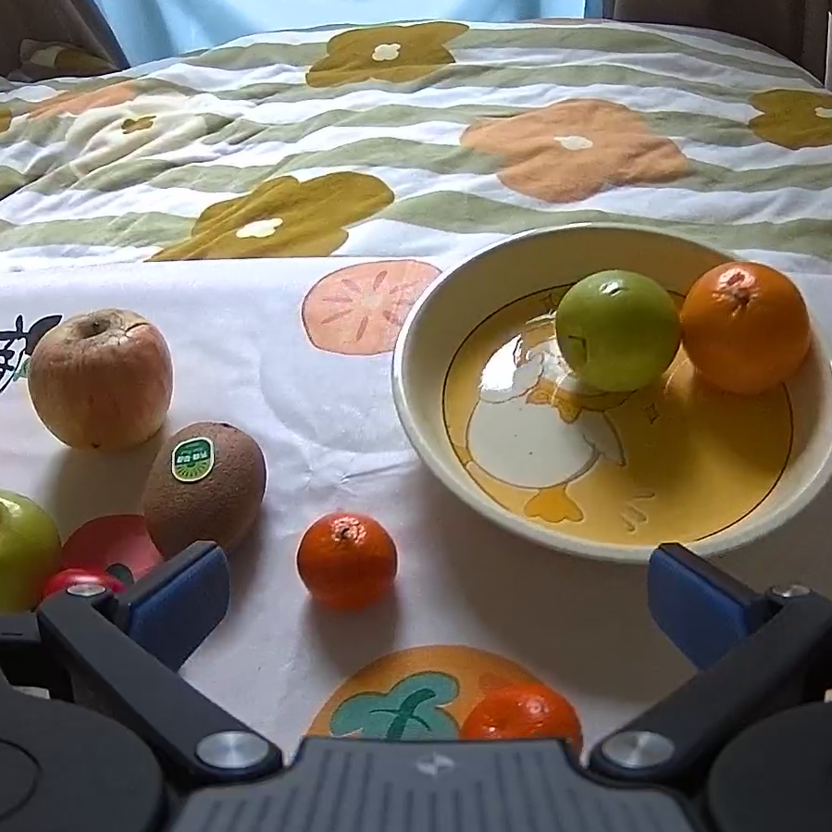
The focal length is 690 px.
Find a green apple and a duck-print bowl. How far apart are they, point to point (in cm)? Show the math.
Green apple: pixel (615, 320), depth ≈ 28.1 cm
Duck-print bowl: pixel (585, 471), depth ≈ 28.1 cm
Offset in the image plane ≈ 6.4 cm
Depth offset = 28.1 - 28.1 = 0.0 cm
Distance = √(offset in the image plane² + depth offset²) = √(6.4² + 0.0²) = 6.4 cm
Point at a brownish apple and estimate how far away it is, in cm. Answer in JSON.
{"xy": [101, 371], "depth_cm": 28.4}
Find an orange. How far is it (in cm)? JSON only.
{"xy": [744, 320], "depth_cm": 27.0}
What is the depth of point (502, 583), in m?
0.256
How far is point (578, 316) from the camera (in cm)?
28.9
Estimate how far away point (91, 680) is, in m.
0.069
